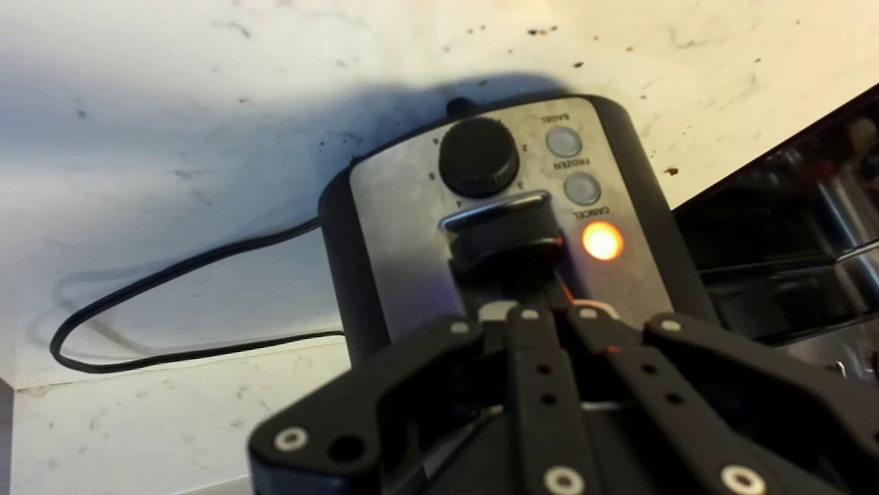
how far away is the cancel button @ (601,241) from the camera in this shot 6.2 inches
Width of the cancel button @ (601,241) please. 0.5 inches
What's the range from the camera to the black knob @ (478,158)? 6.1 inches
